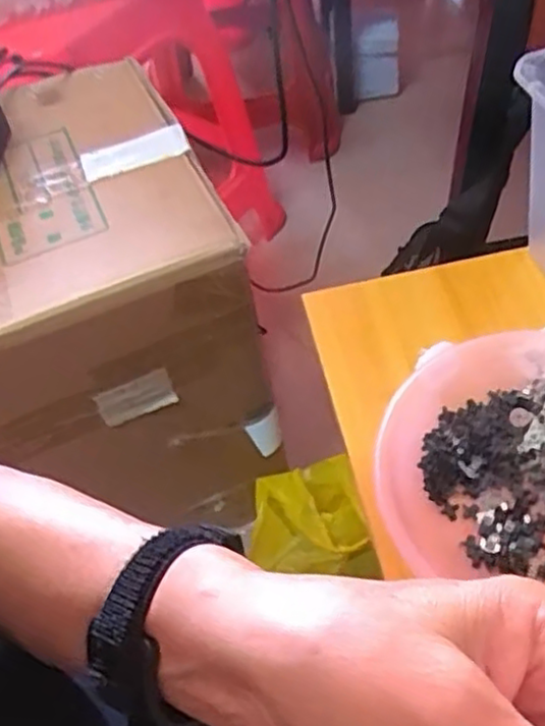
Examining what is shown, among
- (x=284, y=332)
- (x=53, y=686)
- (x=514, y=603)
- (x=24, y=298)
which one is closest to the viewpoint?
(x=514, y=603)

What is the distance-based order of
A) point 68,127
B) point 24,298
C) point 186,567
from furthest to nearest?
1. point 68,127
2. point 24,298
3. point 186,567

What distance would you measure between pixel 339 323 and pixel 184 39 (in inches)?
23.63

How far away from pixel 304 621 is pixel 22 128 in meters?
0.653

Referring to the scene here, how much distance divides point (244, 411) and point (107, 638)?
20.35 inches

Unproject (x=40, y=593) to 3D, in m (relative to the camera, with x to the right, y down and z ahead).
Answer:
(-0.086, 0.086, 0.269)

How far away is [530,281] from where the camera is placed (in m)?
0.506

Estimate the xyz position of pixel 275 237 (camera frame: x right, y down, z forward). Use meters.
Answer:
(0.007, -0.218, 1.251)

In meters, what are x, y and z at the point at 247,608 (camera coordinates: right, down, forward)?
(-0.007, 0.068, 0.198)

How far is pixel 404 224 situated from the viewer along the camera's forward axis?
133.6cm

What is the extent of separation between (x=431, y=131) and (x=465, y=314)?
3.200 feet

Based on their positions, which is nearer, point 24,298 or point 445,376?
point 445,376

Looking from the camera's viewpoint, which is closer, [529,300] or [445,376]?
[445,376]

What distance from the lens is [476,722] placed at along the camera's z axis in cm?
15.9

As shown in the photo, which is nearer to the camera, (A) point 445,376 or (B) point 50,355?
(A) point 445,376

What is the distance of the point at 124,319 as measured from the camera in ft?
1.944

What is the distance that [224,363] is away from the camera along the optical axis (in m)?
0.679

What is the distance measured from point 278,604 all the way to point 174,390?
19.39 inches

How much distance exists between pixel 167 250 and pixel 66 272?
8.4cm

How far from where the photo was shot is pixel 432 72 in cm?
138.3

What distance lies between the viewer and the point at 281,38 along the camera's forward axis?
133.2 centimetres

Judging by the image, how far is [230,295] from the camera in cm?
61.3

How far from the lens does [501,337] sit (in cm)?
45.7
